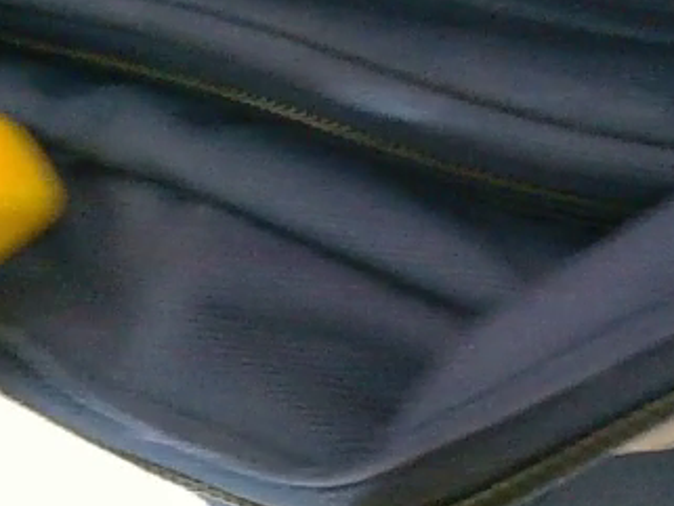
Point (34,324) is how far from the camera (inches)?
Roughly 4.2 inches
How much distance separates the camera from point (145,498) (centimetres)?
Roughly 22.0 centimetres
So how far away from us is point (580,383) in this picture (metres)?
Roughly 0.073 metres
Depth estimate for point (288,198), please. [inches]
Roughly 4.7 inches
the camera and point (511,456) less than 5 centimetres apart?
No
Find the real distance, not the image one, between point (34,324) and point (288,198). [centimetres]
Roughly 3.7 centimetres
